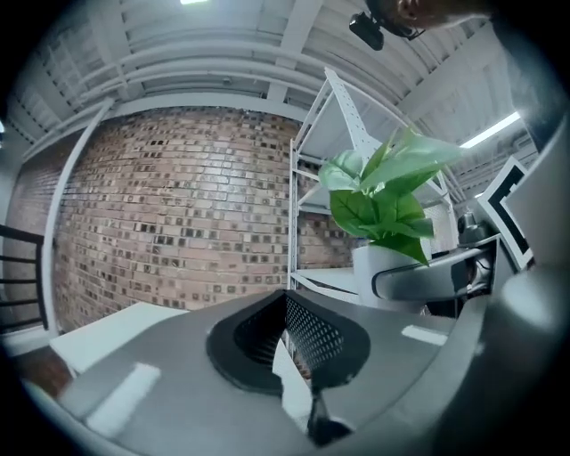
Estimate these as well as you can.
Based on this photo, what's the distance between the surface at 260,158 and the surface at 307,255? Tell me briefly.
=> That's roughly 74.9 centimeters.
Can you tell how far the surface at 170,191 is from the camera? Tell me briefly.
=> The camera is 68.2 centimeters from the surface at 170,191.
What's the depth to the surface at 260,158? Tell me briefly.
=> It's about 90.0 centimeters away.
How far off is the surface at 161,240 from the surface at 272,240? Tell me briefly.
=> About 67.2 centimeters apart.
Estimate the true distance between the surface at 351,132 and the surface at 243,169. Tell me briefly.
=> Close to 71.9 centimeters.
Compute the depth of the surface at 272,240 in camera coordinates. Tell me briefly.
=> Estimated at 80.9 centimeters.
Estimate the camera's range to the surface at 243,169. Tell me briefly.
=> I'd estimate 84.8 centimeters.
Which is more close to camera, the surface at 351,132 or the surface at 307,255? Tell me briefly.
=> It's the surface at 351,132.
